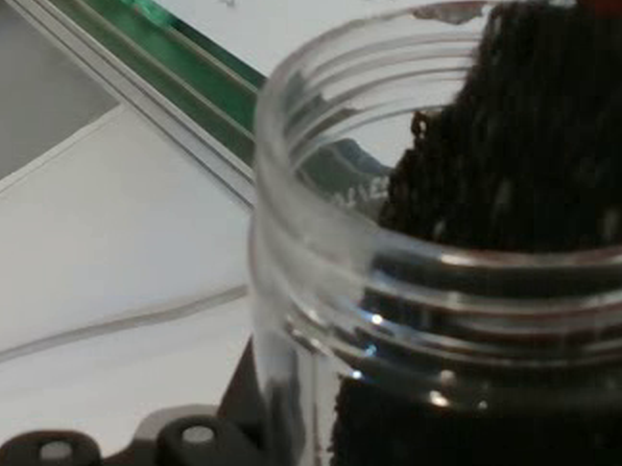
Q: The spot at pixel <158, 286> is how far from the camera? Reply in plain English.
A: Looks like 77.7 centimetres.
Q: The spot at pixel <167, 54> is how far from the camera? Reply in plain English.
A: Looks like 82.8 centimetres.
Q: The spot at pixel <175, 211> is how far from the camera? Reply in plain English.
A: Looks like 82.0 centimetres.
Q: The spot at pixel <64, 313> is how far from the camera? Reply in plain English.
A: Looks like 77.9 centimetres.
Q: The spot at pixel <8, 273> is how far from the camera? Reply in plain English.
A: Looks like 81.9 centimetres.
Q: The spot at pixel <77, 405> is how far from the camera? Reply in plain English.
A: Looks like 72.6 centimetres.
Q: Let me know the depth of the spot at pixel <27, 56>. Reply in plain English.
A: Maybe 100.0 centimetres.
